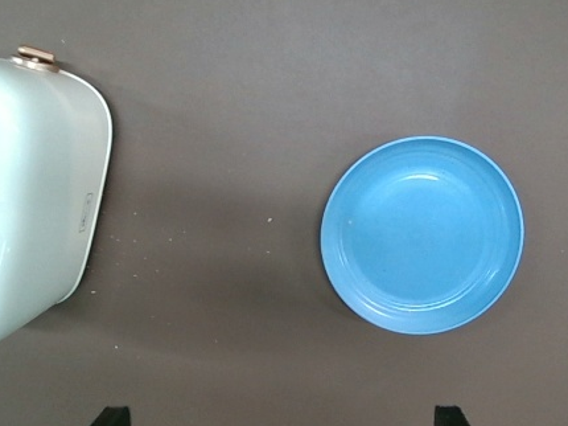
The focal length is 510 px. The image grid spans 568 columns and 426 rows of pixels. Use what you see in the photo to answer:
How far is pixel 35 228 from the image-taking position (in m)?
0.40

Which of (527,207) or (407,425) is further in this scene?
(407,425)

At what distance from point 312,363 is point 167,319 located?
16.2 centimetres

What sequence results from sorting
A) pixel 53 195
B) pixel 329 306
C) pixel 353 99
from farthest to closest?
pixel 329 306 > pixel 353 99 > pixel 53 195

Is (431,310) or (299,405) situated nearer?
(431,310)

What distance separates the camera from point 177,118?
51.0cm

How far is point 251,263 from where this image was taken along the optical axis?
1.748 feet

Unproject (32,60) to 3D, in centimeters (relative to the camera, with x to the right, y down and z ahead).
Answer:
(-21.7, -13.2, 45.8)

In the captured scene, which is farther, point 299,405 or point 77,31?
point 299,405

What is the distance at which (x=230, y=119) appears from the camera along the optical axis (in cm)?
50.8

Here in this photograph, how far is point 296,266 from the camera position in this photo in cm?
53.1

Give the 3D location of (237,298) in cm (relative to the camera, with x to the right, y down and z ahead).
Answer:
(-4.9, 8.9, 54.0)

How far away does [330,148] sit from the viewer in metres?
0.51

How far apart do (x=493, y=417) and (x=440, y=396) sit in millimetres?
67

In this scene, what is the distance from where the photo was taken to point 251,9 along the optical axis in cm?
48.9

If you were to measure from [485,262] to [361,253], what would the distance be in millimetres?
128

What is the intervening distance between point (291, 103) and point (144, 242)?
0.673ft

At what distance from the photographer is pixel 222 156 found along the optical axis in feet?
1.69

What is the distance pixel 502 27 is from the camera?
18.90 inches

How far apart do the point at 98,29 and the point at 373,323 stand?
0.39 meters

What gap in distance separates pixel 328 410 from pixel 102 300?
27.0cm

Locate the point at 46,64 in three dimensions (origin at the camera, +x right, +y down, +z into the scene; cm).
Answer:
(-20.6, -13.0, 46.1)

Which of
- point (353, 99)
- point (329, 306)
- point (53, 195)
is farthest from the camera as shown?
point (329, 306)
